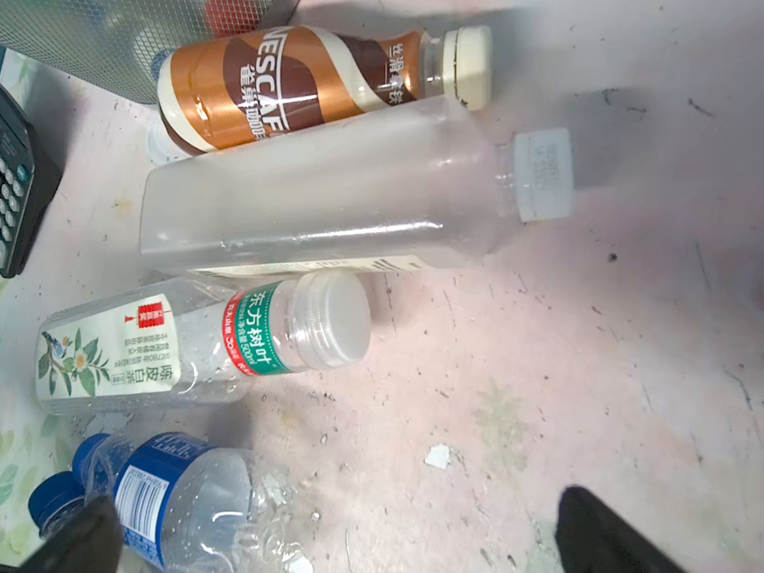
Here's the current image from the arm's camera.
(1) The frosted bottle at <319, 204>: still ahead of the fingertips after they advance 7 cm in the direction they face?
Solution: Yes.
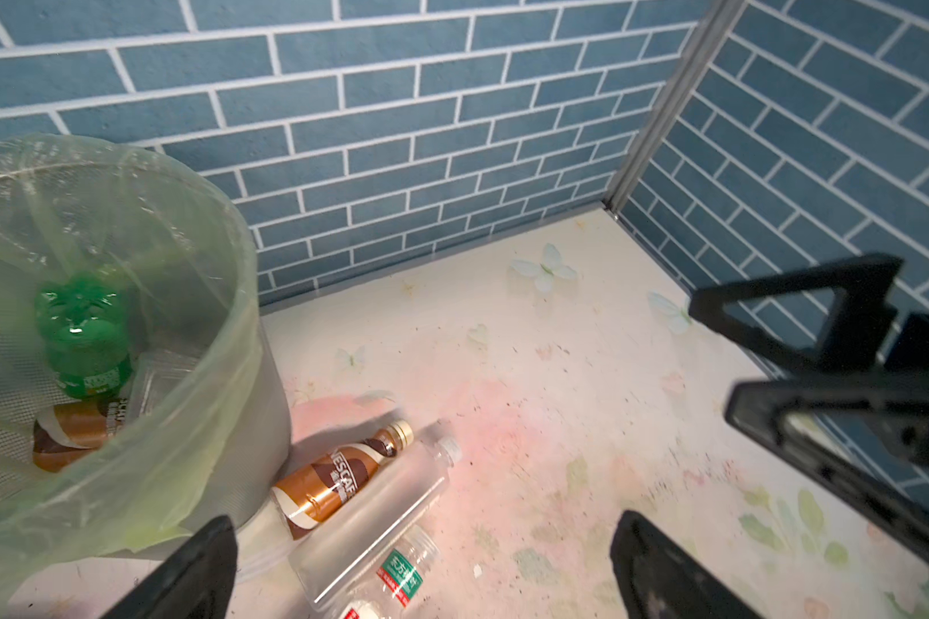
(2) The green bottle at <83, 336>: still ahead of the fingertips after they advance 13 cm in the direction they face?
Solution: Yes.
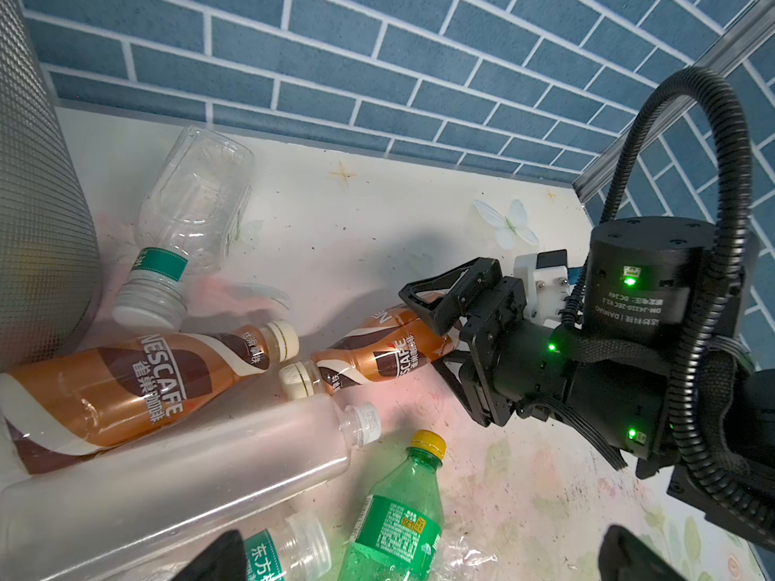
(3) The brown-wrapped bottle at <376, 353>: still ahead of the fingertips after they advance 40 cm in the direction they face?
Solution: No.
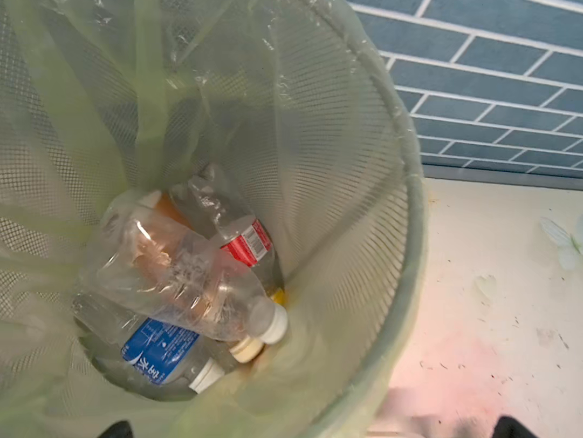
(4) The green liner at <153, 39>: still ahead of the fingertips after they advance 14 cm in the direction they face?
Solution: Yes.
